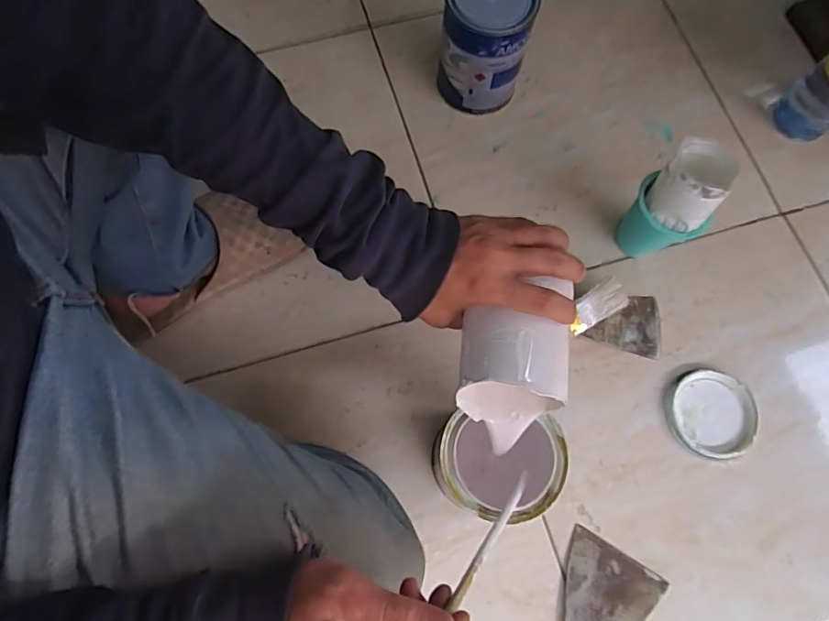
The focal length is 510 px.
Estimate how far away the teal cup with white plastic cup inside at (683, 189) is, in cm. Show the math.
Edge pixels: (708, 138), (633, 257)
Real span ≈ 14.3 cm
Apparent span = √((708 - 633)² + (257 - 138)²) = 141 px
Depth = focal length × real span / apparent span = 510 × 14.3 / 141 = 51.7 cm
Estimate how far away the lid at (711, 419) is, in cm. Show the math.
Edge pixels: (665, 413), (758, 413)
Real span ≈ 9.6 cm
Apparent span = 758 - 665 = 93 px
Depth = focal length × real span / apparent span = 510 × 9.6 / 93 = 52.6 cm
